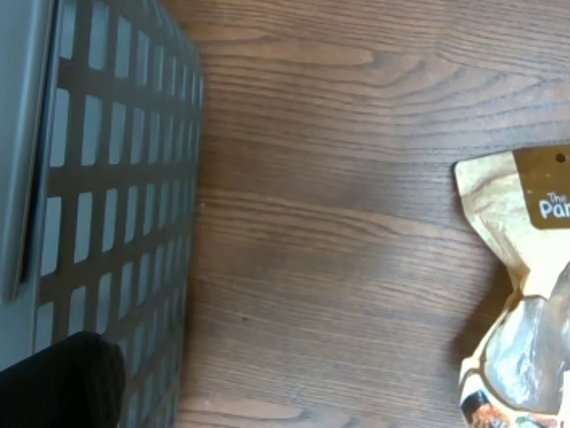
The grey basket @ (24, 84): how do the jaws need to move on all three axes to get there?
82 mm to the left / 37 mm up / 53 mm forward

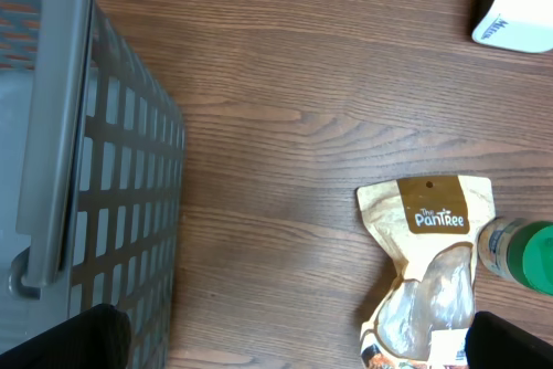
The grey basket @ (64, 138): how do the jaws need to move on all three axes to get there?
82 mm to the left / 36 mm up / 54 mm forward

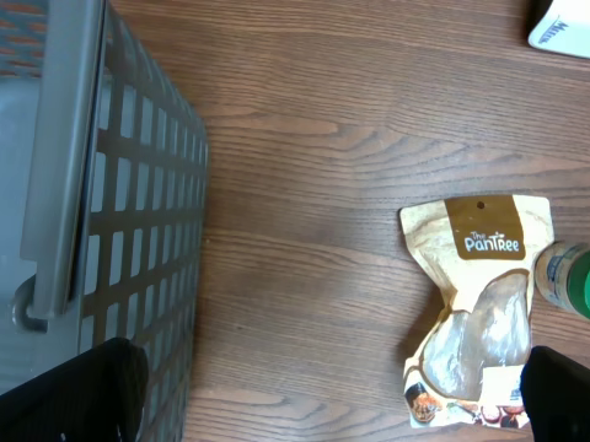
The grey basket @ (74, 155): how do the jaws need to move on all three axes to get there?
82 mm to the left / 35 mm up / 53 mm forward

